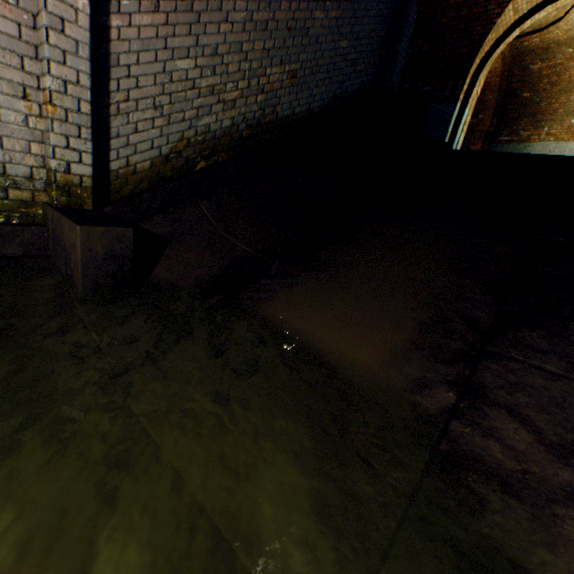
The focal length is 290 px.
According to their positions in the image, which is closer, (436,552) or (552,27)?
(436,552)

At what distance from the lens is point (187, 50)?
280 cm

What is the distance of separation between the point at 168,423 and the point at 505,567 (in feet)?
4.94

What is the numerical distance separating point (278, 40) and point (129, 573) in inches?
186

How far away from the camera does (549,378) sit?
137 cm

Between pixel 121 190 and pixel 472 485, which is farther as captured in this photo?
pixel 121 190

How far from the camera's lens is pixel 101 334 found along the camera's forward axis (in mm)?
2035

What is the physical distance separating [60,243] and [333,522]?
2498 mm

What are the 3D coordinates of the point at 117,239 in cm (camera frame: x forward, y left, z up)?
(203, 120, 34)

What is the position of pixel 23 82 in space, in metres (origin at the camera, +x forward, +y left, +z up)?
(2.08, 1.91, 1.49)

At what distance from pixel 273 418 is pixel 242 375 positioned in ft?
1.04

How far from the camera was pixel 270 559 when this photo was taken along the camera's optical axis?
1090 millimetres

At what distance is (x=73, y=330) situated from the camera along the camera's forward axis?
6.59 ft

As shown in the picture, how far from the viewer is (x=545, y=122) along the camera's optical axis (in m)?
10.6

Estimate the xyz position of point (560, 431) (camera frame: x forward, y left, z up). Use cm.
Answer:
(118, -113, -60)

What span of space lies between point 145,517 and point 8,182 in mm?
2556

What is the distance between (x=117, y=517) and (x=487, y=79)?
15117 mm

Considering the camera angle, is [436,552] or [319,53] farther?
[319,53]

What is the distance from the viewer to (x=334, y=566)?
1052 mm

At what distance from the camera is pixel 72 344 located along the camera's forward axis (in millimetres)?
1897

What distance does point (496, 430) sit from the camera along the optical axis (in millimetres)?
1230

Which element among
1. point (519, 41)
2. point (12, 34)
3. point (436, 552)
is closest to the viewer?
point (436, 552)

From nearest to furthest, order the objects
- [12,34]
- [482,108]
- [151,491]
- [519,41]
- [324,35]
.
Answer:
[151,491] → [12,34] → [324,35] → [519,41] → [482,108]
